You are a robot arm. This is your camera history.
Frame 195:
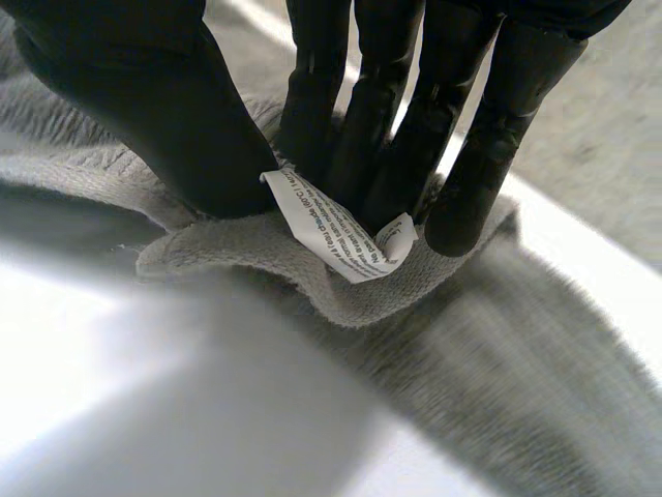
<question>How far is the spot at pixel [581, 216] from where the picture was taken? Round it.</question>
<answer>The spot at pixel [581, 216] sits about 56 cm away.</answer>
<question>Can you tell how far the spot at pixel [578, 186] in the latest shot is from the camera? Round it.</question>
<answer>Close to 56 cm.</answer>
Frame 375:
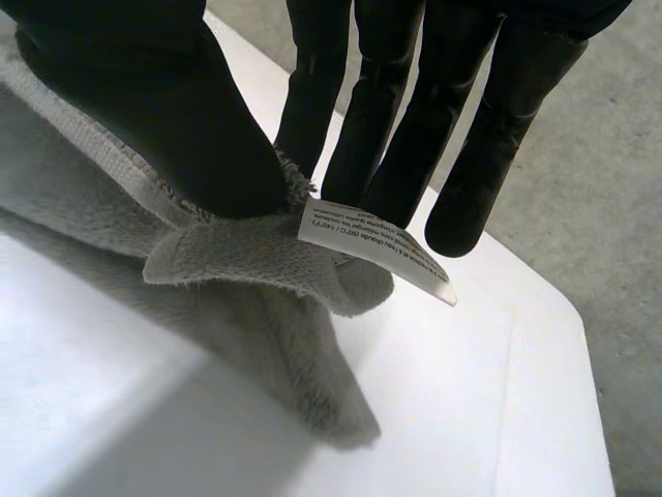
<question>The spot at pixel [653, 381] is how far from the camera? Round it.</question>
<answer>I'd estimate 65 cm.</answer>
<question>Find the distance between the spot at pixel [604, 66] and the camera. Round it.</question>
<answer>53 cm.</answer>
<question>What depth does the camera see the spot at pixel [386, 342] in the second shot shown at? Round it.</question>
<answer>32 cm, roughly.</answer>
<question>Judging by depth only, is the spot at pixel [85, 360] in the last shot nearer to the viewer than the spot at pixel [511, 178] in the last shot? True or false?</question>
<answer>true</answer>
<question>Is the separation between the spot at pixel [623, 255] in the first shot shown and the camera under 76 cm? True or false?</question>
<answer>true</answer>
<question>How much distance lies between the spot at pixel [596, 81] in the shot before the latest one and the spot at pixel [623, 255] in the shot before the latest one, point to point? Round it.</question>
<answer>Close to 23 cm.</answer>
